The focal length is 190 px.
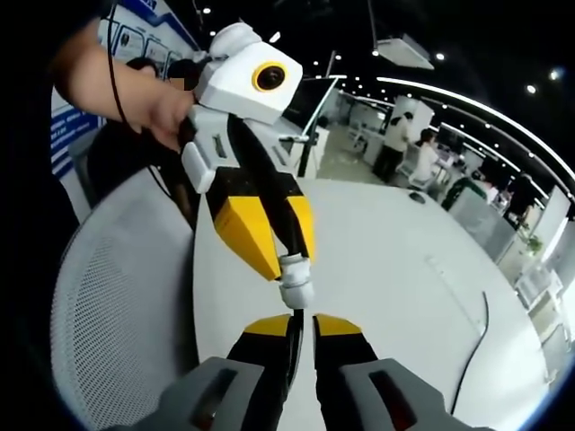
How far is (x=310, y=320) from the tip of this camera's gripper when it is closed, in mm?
169

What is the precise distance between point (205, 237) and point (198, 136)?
0.969 feet

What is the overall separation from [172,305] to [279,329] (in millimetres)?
244

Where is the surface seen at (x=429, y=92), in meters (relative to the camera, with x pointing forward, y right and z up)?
(2.869, 3.201, 3.121)

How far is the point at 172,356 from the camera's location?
167mm

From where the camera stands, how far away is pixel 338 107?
4.503m

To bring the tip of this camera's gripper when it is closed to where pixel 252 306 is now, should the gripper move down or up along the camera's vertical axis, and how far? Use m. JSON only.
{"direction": "down", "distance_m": 0.067}

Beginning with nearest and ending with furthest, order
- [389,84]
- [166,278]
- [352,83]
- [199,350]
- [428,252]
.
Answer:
[199,350] → [166,278] → [428,252] → [389,84] → [352,83]

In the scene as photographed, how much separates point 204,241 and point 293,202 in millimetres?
289

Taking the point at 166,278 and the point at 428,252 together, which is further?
the point at 428,252

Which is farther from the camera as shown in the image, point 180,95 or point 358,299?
point 358,299

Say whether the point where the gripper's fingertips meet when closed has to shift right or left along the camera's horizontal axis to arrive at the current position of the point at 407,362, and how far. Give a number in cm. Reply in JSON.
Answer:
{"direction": "right", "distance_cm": 18.5}

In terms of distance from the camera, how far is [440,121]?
3.462m

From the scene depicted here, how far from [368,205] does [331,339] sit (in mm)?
622

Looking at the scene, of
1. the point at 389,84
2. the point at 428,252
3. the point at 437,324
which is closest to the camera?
the point at 437,324

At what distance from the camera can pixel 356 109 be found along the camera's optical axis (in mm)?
4390

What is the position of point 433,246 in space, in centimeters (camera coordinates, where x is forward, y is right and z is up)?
(52.4, 46.9, -8.0)

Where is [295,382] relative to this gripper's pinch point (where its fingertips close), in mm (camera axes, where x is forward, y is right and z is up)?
(58, -5, -147)

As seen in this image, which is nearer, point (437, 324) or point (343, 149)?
point (437, 324)

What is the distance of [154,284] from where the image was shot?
0.708 feet

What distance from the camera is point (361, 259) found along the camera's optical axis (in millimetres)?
407

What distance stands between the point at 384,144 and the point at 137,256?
3.711 meters

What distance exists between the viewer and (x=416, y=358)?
0.219 meters

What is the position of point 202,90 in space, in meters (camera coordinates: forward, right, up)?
(0.099, -0.067, 0.095)

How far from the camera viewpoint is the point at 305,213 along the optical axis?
0.130 meters

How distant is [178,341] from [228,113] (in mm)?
286

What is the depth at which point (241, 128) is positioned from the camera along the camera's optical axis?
0.139 metres
